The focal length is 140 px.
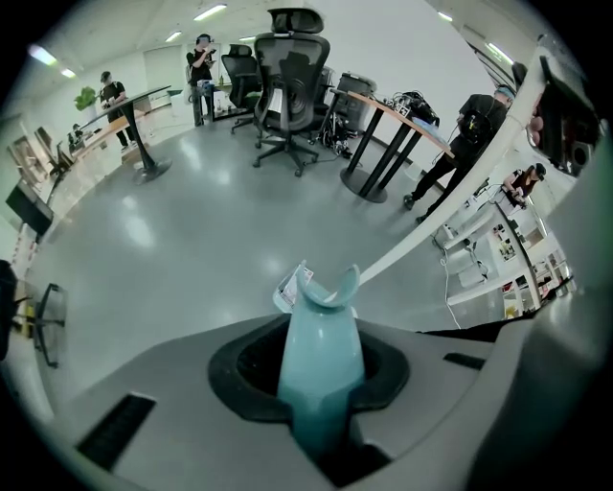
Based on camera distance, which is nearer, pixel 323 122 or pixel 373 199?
pixel 323 122

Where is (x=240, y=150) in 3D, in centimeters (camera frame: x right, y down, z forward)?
(-71.5, -103.6, 131.5)

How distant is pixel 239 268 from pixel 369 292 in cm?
79.6

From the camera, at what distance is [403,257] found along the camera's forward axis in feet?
3.57

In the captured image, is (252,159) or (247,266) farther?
(252,159)

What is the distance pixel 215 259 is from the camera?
73.6 centimetres

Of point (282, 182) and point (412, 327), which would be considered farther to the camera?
point (282, 182)

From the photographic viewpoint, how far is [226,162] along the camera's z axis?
3.805 feet

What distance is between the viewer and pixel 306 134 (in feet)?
5.81

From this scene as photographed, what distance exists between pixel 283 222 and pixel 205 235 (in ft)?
1.67

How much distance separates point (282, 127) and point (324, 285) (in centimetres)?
111.9

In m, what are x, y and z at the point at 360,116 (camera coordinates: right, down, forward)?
(0.962, -2.336, 2.004)

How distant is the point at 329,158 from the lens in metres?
1.60

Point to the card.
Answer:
(292, 289)

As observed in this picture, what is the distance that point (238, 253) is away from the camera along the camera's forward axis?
2.588 feet

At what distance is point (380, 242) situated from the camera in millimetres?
1104

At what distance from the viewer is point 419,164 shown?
6.342 feet

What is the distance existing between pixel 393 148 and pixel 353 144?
4.814 ft
